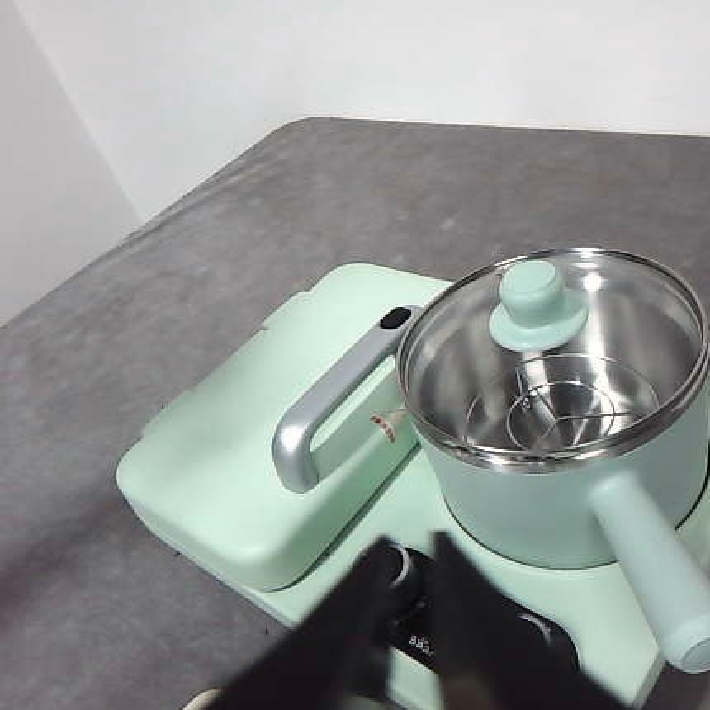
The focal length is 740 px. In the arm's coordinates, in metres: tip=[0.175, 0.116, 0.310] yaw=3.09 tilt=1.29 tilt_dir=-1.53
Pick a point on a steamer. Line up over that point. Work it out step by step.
Steamer: pixel (553, 458)
Where the gripper would land: below the image
Offset right in the image ≈ 0.022 m
Offset up in the image ≈ 0.160 m
Image right, in the arm's axes = (cos(yaw), sin(yaw)) = (cos(3.09), sin(3.09)) = (-0.999, 0.052)
Image up, in the arm's axes = (-sin(yaw), cos(yaw)) = (-0.052, -0.999)
Move = offset right × image right + offset up × image up = 0.022 × (-0.999, 0.052) + 0.160 × (-0.052, -0.999) = (-0.030, -0.159) m
New position = tip + move = (0.175, 0.116) + (-0.030, -0.159) = (0.145, -0.043) m
Distance to move = √((-0.030)² + (-0.159)²) = 0.162 m
Lined up before the move (within 0.02 m)? 0.162 ≥ 0.02, so no
